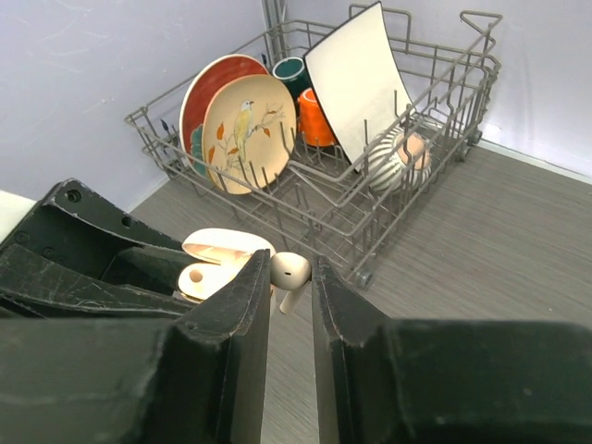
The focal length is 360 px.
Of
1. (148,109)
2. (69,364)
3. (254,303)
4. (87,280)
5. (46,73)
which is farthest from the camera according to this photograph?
(148,109)

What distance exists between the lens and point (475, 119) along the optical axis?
62.9 cm

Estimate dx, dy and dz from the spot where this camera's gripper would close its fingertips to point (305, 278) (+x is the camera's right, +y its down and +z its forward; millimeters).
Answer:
(6, 6, -1)

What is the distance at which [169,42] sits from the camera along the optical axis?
26.32 inches

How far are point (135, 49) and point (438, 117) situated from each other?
592 mm

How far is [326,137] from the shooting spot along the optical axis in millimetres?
669

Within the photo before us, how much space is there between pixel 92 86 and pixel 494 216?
27.61 inches

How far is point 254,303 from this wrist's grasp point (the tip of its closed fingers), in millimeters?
58

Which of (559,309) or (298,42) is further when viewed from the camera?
(298,42)

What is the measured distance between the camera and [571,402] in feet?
0.096

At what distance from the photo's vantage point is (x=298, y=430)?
43.1cm

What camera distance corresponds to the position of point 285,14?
33.28 inches

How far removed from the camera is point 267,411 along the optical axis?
1.472 feet

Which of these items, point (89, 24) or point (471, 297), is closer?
point (471, 297)

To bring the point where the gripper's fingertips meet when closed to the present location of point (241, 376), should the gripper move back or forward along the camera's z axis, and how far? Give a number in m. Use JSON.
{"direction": "back", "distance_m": 0.091}

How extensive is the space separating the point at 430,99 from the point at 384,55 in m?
0.166

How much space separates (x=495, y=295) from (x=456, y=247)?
90mm

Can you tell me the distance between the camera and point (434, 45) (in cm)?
66.3

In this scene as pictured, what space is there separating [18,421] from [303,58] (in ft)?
1.841

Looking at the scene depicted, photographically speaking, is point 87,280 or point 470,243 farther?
point 470,243

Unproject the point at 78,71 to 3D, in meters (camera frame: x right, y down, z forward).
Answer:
(-0.351, -0.240, 0.574)

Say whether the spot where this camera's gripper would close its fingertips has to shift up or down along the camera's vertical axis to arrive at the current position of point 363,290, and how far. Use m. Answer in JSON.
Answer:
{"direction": "down", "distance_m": 0.085}

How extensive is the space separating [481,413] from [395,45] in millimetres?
795

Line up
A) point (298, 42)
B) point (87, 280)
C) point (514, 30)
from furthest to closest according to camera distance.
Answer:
point (298, 42), point (514, 30), point (87, 280)

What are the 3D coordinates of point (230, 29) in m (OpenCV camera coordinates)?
(-0.141, -0.406, 0.759)

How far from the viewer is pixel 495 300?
504 mm

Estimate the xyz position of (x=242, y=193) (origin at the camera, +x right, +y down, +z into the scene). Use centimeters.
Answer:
(-9.5, -4.8, 63.1)
